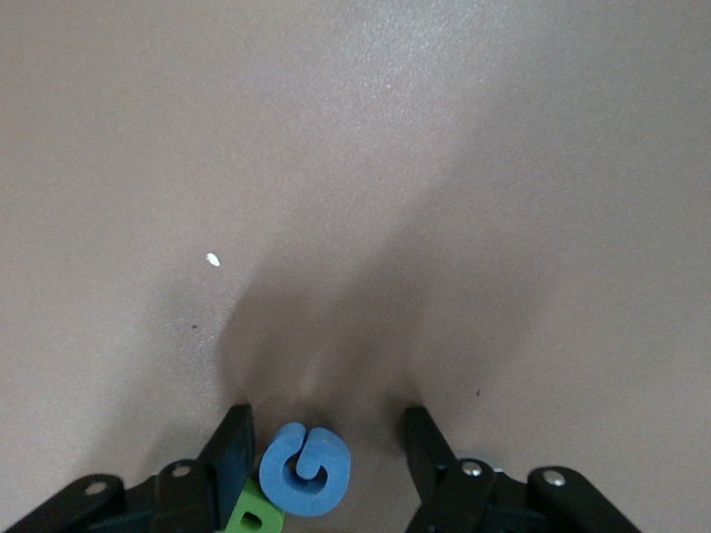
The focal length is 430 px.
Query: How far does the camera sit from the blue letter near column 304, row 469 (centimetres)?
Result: 14.5 cm
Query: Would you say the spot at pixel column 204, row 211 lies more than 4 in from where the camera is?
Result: Yes
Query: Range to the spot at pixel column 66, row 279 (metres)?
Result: 0.149 m
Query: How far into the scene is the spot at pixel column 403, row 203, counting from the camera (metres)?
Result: 0.139 m
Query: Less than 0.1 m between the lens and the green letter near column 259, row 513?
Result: No
